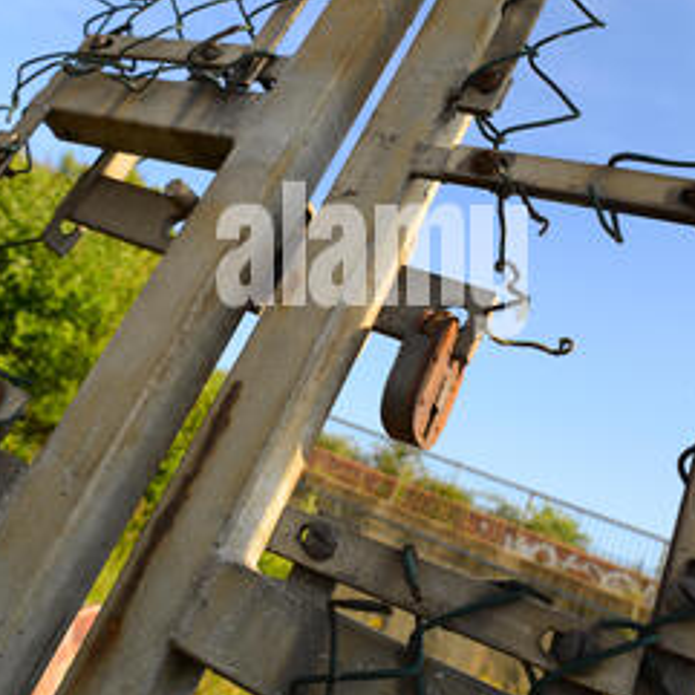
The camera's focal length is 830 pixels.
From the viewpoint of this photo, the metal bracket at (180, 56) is 566 mm away.
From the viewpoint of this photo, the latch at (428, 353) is 434 mm away.
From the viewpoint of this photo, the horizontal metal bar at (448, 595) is 369 mm away.
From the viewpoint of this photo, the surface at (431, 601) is 367 mm away.
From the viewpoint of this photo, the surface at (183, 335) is 443 mm away.
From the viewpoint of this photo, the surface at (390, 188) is 461 mm away.
